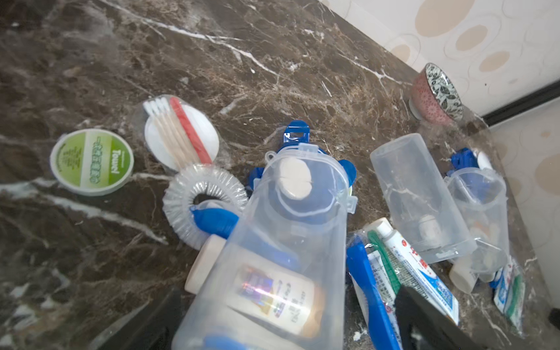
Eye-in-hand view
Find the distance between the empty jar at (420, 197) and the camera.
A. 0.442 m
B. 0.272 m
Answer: B
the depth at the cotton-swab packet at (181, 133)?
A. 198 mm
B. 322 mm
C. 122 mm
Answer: A
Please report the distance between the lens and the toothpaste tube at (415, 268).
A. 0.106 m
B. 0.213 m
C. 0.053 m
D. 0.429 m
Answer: B
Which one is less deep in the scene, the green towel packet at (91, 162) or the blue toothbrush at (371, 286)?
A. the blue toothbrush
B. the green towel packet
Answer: B
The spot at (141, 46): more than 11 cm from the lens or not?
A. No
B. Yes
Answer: B
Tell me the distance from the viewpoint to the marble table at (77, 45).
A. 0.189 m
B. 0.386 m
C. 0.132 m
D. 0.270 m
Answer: A
